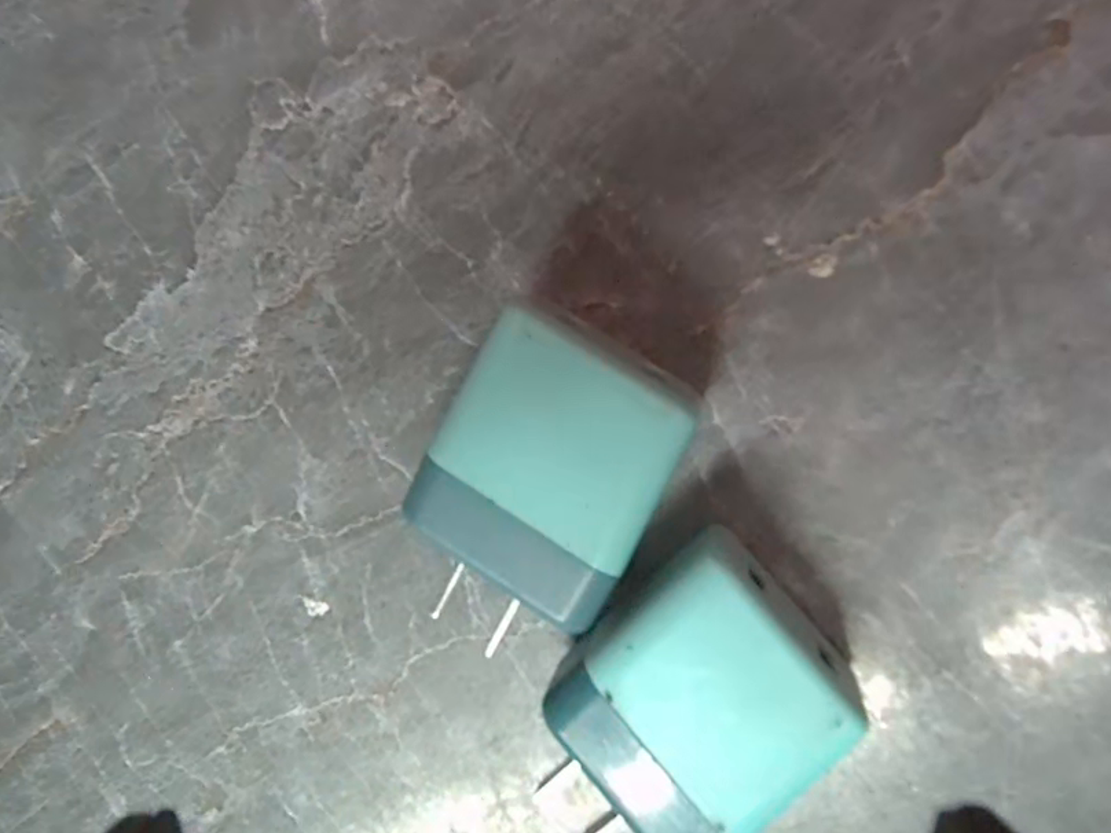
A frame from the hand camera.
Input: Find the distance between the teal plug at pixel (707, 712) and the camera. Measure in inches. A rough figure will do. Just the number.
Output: 6
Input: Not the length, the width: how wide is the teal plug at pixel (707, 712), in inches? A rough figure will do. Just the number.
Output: 2
